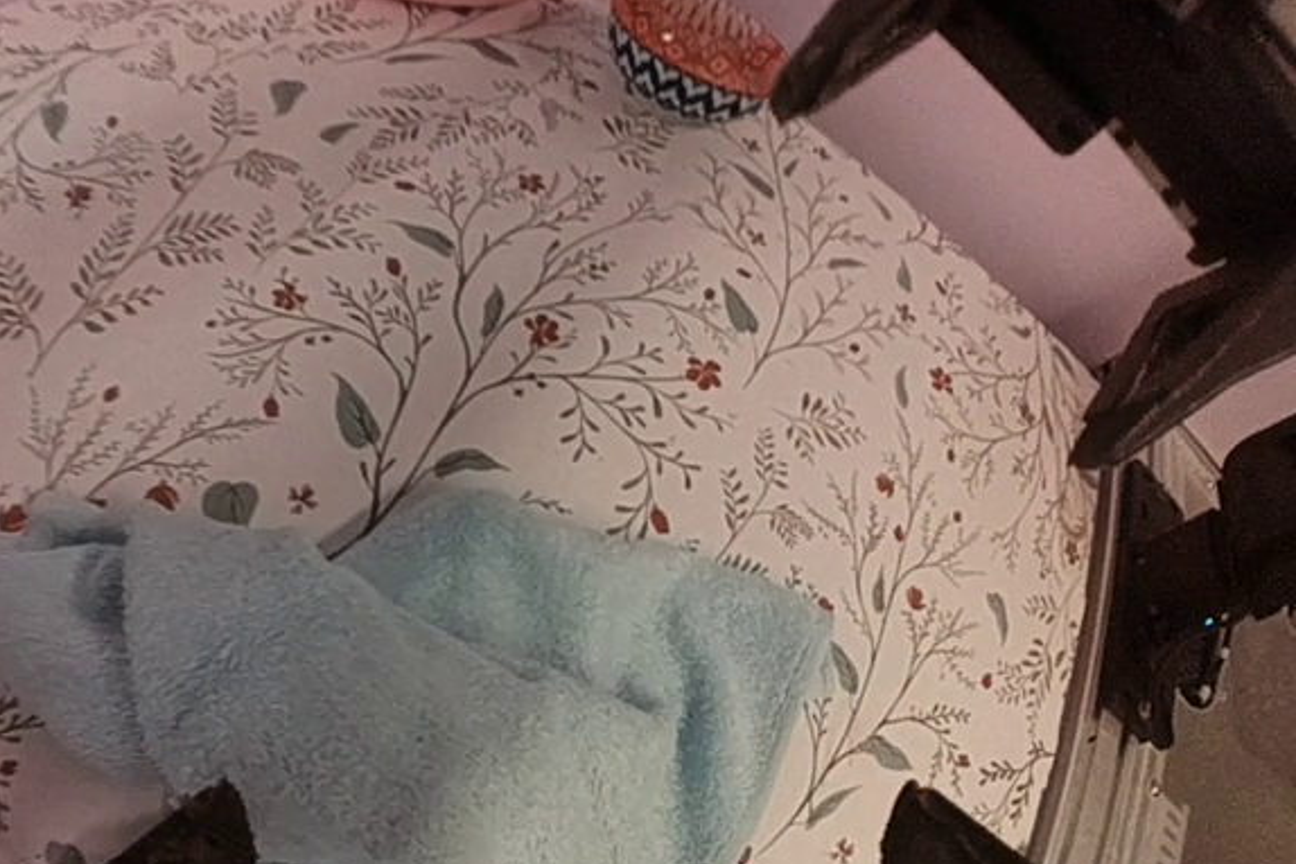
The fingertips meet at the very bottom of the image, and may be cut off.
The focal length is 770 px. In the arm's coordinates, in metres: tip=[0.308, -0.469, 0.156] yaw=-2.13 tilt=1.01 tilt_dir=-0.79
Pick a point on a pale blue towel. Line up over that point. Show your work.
Pale blue towel: at (500, 727)
Where the gripper would land: (458, 844)
Gap right in the image ≈ 0.010 m
Gap up in the image ≈ 0.029 m
Image right, in the arm's axes = (cos(yaw), sin(yaw)) = (cos(-2.13), sin(-2.13)) = (-0.531, -0.848)
Image up, in the arm's axes = (-sin(yaw), cos(yaw)) = (0.848, -0.531)
Move = gap right * image right + gap up * image up = 0.010 * (-0.531, -0.848) + 0.029 * (0.848, -0.531) = (0.019, -0.024) m
Target = tip + move = (0.308, -0.469) + (0.019, -0.024) = (0.327, -0.493) m
Length of the move = sqrt(0.019^2 + (-0.024)^2) = 0.031 m
Lined up before the move (within 0.02 m)? 0.031 >= 0.02, so no
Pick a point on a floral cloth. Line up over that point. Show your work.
Floral cloth: at (240, 237)
Where the gripper would land: (458, 844)
Gap right in the image ≈ -0.095 m
Gap up in the image ≈ 0.222 m
Image right, in the arm's axes = (cos(yaw), sin(yaw)) = (cos(-2.13), sin(-2.13)) = (-0.531, -0.848)
Image up, in the arm's axes = (-sin(yaw), cos(yaw)) = (0.848, -0.531)
Move = gap right * image right + gap up * image up = -0.095 * (-0.531, -0.848) + 0.222 * (0.848, -0.531) = (0.239, -0.037) m
Target = tip + move = (0.308, -0.469) + (0.239, -0.037) = (0.547, -0.506) m
Length of the move = sqrt(0.239^2 + (-0.037)^2) = 0.242 m
Lined up before the move (within 0.02 m)? 0.242 >= 0.02, so no
